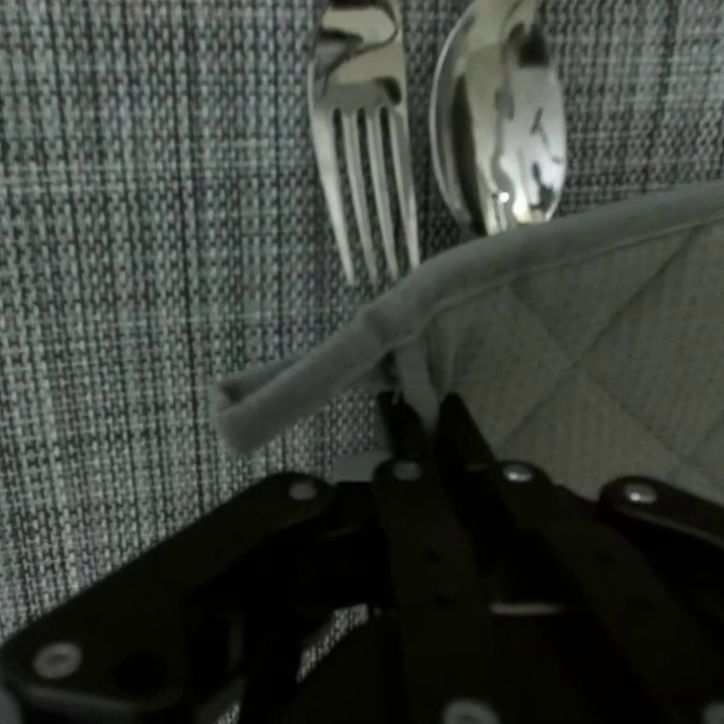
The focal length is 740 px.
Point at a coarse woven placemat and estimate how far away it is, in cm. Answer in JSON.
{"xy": [15, 260], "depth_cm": 15.5}
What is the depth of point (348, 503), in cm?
12.7
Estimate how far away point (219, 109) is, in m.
0.154
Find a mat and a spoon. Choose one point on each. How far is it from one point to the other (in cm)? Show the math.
Mat: at (701, 363), depth ≈ 20.1 cm
Spoon: at (501, 120), depth ≈ 16.3 cm
Difference in the image plane ≈ 8.5 cm
Depth difference = 20.1 - 16.3 = 3.8 cm
Straight-line distance = √(difference in the image plane² + depth difference²) = √(8.5² + 3.8²) = 9.3 cm
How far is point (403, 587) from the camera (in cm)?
9.0
